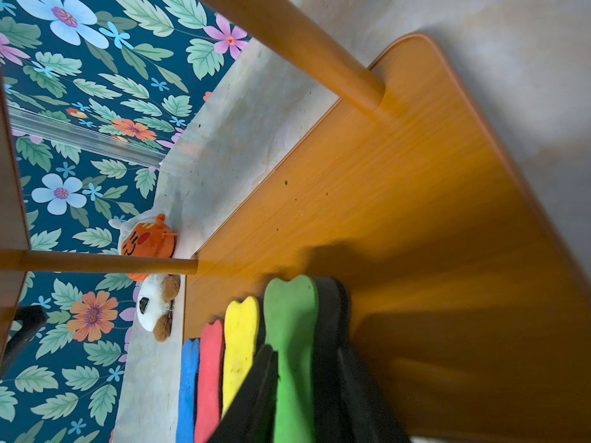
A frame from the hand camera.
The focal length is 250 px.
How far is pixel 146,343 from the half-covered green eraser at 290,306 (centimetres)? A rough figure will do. About 45 centimetres
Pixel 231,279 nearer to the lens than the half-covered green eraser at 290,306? No
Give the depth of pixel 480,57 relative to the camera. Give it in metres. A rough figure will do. About 0.09 metres
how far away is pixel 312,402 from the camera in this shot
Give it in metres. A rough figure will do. About 0.08 metres
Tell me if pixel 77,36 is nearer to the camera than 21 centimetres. No
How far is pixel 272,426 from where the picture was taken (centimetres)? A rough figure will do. About 9 centimetres
